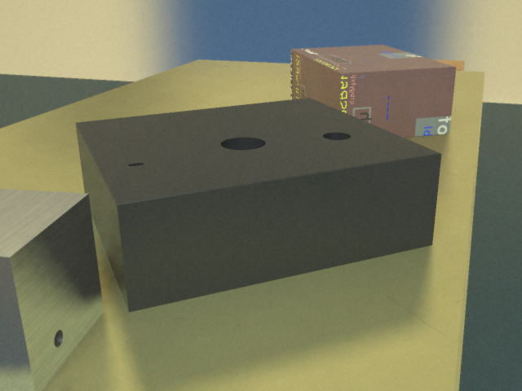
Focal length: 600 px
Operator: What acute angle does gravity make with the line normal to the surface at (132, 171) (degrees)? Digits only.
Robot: 0
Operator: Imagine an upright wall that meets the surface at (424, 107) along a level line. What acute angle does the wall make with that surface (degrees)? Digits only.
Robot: 0
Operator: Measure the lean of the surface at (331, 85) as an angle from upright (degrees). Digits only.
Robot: 0
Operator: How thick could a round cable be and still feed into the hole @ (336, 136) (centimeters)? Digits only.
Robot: 1.9
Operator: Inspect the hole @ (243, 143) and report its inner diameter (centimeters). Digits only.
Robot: 2.9
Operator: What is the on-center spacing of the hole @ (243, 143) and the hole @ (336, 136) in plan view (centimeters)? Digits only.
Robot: 6.4
